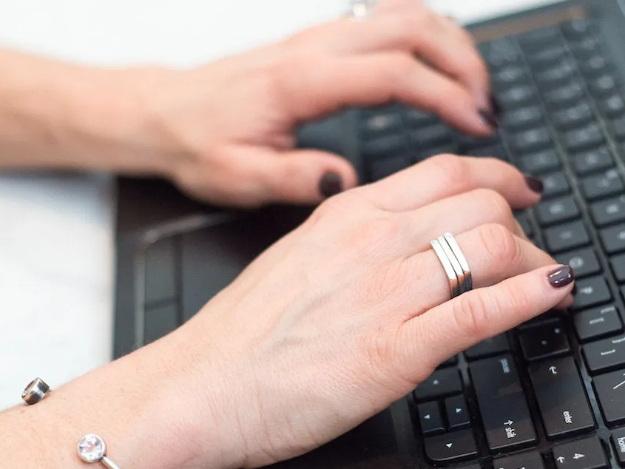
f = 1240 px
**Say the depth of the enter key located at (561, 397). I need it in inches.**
14.4 inches

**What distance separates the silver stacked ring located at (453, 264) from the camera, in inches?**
15.0 inches

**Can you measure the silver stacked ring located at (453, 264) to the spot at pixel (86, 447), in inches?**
5.0 inches

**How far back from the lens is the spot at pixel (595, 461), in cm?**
34.8 centimeters

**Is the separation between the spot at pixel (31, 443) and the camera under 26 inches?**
yes

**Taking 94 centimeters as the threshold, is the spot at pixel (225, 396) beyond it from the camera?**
no

